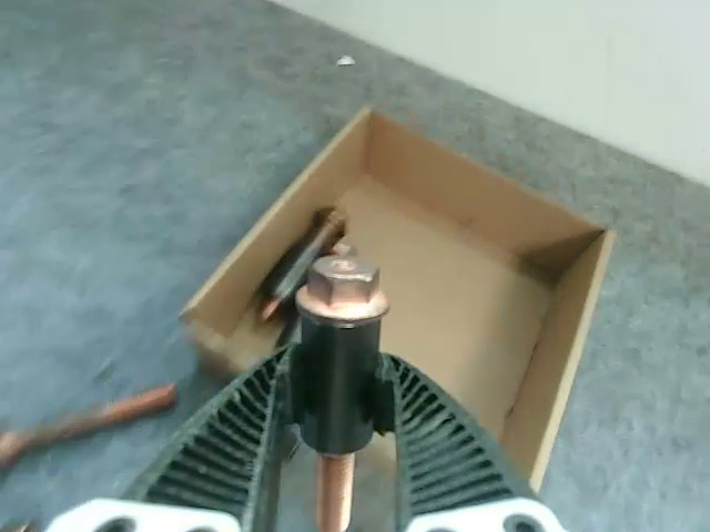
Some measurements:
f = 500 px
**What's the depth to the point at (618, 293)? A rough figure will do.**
approximately 0.31 m

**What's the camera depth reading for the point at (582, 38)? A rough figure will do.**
approximately 0.34 m

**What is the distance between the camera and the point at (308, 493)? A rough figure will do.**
approximately 0.22 m

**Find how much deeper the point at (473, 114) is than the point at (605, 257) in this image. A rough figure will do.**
approximately 0.12 m

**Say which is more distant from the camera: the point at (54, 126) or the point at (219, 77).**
the point at (219, 77)

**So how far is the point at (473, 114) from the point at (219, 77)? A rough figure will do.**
approximately 0.19 m

